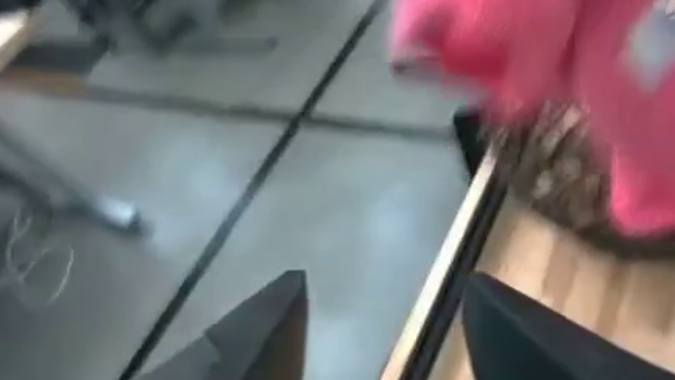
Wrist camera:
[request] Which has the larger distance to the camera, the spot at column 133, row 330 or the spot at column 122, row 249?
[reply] The spot at column 122, row 249.
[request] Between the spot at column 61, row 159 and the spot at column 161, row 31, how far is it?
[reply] approx 1.17 m
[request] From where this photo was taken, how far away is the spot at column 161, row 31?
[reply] Looks like 3.59 m.
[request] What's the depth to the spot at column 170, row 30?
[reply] The spot at column 170, row 30 sits about 3.53 m away.
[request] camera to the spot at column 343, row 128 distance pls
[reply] I'd estimate 2.20 m.
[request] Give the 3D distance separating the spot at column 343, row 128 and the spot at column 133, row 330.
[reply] They're about 1.18 m apart.
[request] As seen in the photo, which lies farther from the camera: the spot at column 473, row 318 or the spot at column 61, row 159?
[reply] I think the spot at column 61, row 159.
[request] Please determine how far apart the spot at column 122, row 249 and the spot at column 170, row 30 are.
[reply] I'd say 1.89 m.
